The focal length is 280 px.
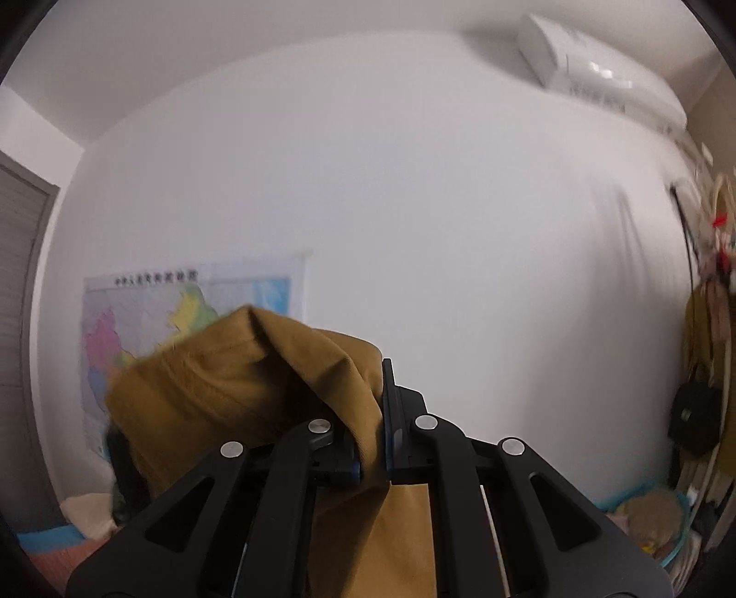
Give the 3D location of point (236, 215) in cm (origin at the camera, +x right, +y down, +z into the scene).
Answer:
(-35.4, -22.5, 68.7)

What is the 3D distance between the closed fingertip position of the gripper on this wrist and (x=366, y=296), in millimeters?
492

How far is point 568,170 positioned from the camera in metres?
0.678

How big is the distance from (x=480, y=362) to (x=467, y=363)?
0.029 metres

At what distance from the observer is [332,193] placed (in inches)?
26.88

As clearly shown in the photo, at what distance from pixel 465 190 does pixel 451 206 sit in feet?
0.230

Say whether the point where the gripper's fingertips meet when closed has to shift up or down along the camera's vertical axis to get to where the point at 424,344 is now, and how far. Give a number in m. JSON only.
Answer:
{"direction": "down", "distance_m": 0.059}

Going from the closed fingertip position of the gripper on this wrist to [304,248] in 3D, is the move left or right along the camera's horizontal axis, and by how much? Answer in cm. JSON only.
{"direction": "left", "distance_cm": 15.1}

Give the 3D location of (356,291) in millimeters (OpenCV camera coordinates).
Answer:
(-25, -18, 623)

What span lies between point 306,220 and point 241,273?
0.205m

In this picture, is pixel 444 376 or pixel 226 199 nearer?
pixel 444 376

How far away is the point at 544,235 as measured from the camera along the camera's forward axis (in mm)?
632

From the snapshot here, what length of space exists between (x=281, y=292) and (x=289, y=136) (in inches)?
19.12

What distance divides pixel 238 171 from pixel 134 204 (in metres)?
0.475

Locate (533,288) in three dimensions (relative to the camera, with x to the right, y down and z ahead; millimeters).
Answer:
(394, -27, 603)

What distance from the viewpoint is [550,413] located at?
20.69 inches

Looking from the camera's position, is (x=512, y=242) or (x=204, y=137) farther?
(x=204, y=137)

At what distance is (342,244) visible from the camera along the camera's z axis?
65.0cm

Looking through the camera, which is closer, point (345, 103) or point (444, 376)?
point (444, 376)

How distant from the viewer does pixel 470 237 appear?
0.639 metres

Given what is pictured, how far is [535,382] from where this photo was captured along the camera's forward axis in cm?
55.0

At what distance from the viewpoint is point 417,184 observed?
677 mm

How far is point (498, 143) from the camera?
0.704m

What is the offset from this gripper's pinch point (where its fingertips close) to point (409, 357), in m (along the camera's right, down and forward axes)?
(0.084, 0.085, 0.456)

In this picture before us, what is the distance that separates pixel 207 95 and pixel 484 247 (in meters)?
1.218
